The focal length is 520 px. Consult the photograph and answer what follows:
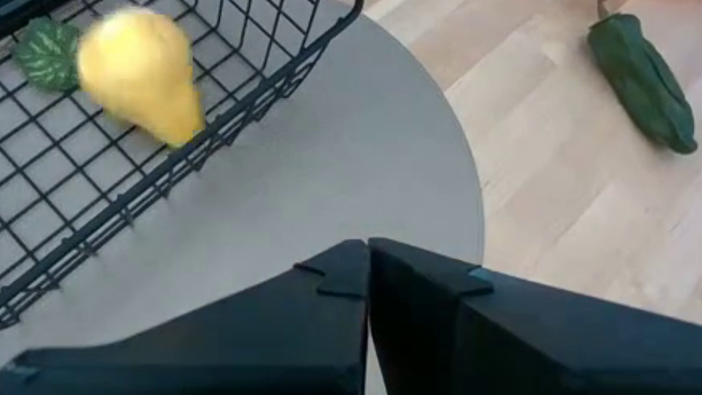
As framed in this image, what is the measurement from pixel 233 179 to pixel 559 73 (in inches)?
11.41

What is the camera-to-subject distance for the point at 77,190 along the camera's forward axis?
0.33 m

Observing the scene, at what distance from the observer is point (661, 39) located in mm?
489

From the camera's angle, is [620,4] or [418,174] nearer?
[418,174]

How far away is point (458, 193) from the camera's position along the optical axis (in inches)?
15.53

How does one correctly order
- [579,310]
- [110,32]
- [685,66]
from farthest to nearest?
1. [685,66]
2. [110,32]
3. [579,310]

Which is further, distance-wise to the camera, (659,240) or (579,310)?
(659,240)

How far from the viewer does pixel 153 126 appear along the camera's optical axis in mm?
303

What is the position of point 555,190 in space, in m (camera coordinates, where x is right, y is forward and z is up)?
(0.156, 0.414, 0.006)

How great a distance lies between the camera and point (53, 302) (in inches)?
12.35

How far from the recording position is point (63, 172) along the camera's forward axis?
335 mm

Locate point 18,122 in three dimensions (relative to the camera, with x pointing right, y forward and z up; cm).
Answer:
(-22.9, 33.8, 5.1)

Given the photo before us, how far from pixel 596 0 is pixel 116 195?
1.472 feet

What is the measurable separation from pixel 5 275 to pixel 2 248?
19 mm

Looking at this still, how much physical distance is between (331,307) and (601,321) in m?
0.03

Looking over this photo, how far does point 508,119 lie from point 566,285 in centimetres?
13.4

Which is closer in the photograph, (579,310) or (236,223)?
(579,310)

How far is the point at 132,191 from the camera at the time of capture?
0.732 feet

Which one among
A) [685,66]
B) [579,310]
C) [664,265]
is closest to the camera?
[579,310]

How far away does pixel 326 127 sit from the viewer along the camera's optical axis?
0.39m

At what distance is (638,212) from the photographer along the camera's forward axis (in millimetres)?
423

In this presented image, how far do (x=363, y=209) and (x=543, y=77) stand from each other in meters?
0.20

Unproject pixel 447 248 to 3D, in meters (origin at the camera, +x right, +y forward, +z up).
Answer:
(0.068, 0.379, -0.036)
